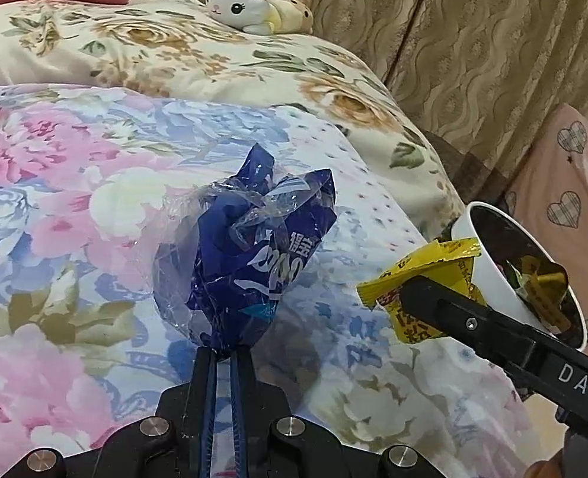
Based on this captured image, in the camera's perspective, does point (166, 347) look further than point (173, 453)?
Yes

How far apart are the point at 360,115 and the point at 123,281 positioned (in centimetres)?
44.9

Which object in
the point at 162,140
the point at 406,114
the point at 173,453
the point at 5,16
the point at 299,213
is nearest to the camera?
the point at 173,453

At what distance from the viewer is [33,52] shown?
399 millimetres

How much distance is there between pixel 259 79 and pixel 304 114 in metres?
0.100

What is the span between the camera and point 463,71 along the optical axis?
4.933 feet

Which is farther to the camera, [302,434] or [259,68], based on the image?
[259,68]

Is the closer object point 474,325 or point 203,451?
point 203,451

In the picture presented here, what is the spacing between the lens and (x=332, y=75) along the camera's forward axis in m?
0.589

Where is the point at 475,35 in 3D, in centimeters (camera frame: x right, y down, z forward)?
(90.3, -94.5, 138.6)

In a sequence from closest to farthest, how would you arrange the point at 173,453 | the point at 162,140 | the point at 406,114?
the point at 173,453 < the point at 162,140 < the point at 406,114

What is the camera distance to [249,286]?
0.371 ft

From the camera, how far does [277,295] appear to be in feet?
0.404

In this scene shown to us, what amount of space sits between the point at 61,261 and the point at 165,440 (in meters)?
0.154

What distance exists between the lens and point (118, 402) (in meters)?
0.134

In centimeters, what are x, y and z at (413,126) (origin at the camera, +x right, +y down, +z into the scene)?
(21.9, -19.9, 61.1)

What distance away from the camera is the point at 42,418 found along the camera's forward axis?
0.113 metres

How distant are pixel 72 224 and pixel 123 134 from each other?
0.426ft

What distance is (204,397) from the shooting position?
86mm

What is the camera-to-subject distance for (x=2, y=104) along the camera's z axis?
273mm

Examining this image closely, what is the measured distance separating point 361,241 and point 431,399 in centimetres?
14.0

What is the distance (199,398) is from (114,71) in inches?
19.16

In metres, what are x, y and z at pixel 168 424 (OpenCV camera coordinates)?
(-0.027, 0.042, 0.071)
